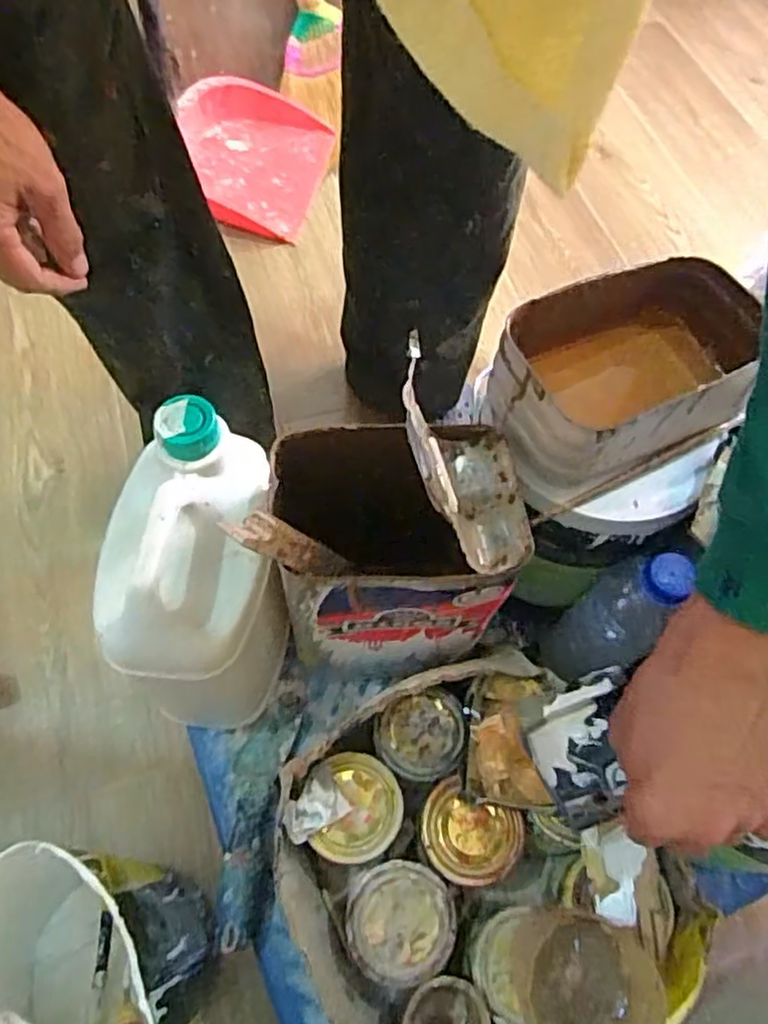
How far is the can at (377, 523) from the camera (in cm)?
50.7
